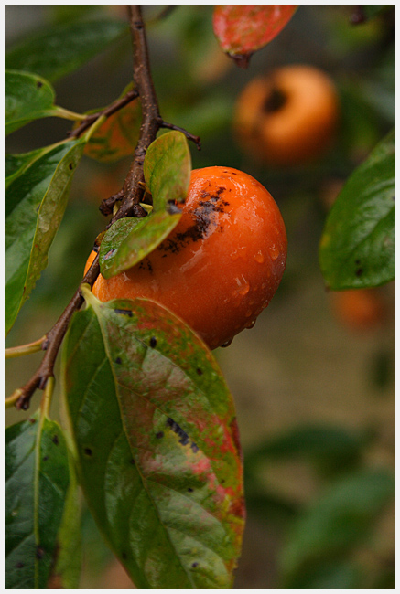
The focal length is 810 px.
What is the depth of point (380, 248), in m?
0.352
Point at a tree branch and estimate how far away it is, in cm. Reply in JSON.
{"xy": [124, 194], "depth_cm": 28.2}
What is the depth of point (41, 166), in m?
0.327
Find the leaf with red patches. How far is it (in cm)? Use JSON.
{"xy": [154, 445], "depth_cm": 27.4}
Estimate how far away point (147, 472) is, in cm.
27.4
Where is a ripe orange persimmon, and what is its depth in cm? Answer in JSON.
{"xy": [212, 258], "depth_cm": 27.3}
